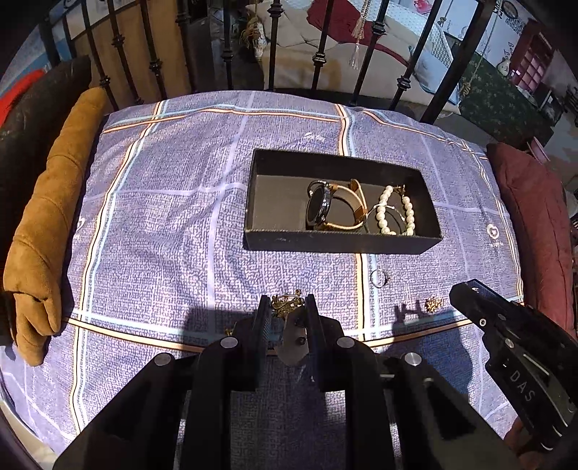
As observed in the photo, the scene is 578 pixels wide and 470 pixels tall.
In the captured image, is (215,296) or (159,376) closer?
(159,376)

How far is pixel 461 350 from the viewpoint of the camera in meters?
0.177

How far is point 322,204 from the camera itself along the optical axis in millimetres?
195

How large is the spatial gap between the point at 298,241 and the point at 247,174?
105 millimetres

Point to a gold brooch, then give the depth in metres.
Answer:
[432, 304], 0.203 metres

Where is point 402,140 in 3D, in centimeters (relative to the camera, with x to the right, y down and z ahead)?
(18.7, -17.0, 30.1)

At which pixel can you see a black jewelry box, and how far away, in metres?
(340, 244), 0.201 metres

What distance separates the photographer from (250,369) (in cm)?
7.0

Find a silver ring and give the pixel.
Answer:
(378, 279)

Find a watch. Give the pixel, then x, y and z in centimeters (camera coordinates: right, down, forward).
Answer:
[325,210], at (3.3, -3.0, 19.6)

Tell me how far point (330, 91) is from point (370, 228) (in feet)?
3.034

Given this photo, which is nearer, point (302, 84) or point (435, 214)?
point (435, 214)

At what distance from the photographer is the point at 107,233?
19.5 centimetres

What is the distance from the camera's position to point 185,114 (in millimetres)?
280

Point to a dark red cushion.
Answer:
[535,231]

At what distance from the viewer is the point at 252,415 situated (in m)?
0.142

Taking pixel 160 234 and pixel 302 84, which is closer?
pixel 160 234

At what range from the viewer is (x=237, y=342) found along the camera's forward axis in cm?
8.0

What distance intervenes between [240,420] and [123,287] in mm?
166

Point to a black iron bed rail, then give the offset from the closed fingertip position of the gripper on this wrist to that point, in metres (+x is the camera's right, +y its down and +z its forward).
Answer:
(319, 58), offset (0.074, -0.474, 0.258)

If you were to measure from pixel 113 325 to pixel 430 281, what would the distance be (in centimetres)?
34.4

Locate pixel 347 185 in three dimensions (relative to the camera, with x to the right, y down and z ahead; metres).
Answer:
(0.070, -0.070, 0.253)

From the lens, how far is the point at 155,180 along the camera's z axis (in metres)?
0.228
